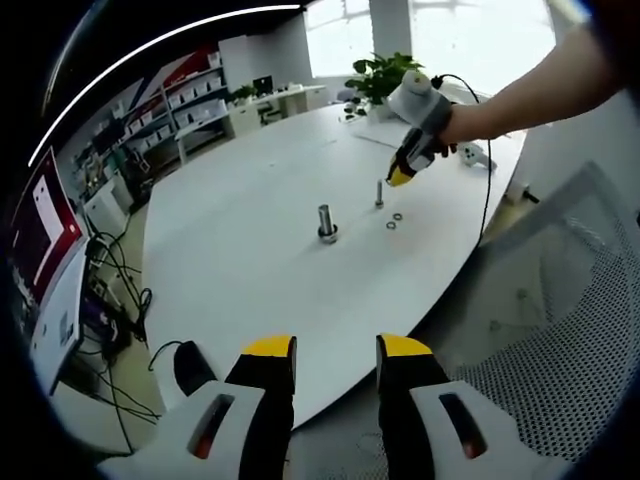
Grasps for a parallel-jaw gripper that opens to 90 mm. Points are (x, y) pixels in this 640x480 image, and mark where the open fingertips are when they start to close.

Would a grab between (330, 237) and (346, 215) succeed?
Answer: No

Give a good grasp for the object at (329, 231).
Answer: [[314, 225], [337, 219]]

